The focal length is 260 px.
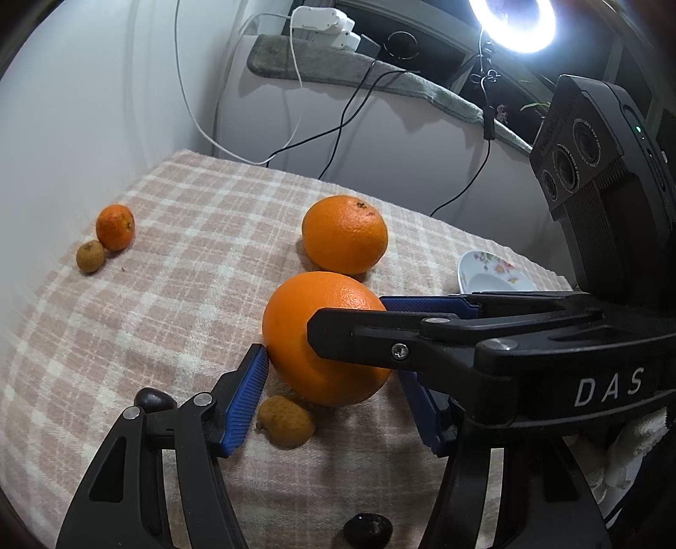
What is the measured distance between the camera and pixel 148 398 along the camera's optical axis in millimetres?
94

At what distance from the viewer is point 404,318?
3.02 inches

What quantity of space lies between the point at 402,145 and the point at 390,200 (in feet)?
0.41

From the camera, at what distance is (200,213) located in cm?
22.5

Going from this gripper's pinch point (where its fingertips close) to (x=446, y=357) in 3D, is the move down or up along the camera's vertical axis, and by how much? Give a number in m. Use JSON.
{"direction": "up", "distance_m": 0.017}

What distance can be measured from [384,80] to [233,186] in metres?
0.32

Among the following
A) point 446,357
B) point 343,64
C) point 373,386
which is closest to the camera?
point 446,357

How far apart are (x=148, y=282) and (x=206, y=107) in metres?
0.37

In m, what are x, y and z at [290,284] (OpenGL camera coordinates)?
(-0.021, -0.002, -0.127)

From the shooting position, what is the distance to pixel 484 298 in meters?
0.12

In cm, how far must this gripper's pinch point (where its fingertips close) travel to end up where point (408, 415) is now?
7.7

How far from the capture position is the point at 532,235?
543mm

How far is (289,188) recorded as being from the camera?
299 millimetres

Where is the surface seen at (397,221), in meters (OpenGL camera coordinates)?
(0.083, 0.077, -0.324)

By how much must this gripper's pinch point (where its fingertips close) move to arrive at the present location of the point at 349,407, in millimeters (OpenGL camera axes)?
(10, -43, -16)

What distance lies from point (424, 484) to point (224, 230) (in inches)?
10.01

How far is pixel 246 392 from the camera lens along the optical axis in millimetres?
87

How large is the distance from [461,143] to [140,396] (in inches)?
22.58

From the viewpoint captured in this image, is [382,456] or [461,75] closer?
[382,456]

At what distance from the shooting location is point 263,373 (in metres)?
0.11

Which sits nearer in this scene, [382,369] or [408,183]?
[382,369]

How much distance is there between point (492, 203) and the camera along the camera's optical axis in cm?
50.0

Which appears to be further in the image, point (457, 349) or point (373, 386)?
point (373, 386)

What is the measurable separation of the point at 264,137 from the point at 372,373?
0.48m

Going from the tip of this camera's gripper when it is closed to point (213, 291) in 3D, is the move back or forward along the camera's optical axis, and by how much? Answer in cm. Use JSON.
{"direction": "forward", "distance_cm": 4.2}

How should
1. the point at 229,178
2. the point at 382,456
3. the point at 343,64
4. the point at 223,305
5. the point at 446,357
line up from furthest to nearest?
the point at 343,64, the point at 229,178, the point at 223,305, the point at 382,456, the point at 446,357

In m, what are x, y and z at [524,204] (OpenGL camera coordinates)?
(0.463, 0.184, -0.485)
